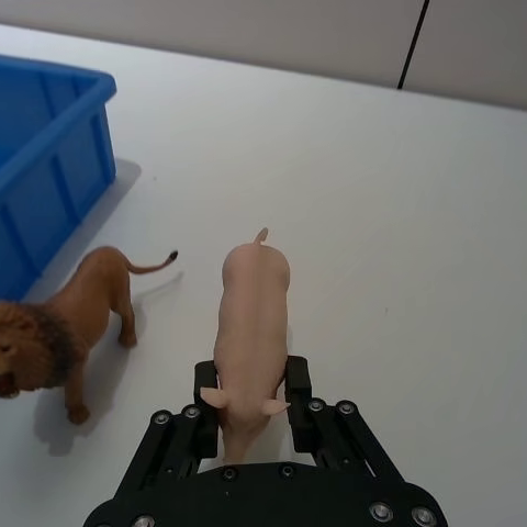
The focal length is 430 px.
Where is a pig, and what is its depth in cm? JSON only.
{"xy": [251, 337], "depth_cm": 16.4}
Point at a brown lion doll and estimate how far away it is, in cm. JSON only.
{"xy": [29, 346], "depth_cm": 14.8}
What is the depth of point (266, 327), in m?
0.167
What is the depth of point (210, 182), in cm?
31.9
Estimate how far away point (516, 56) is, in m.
0.393
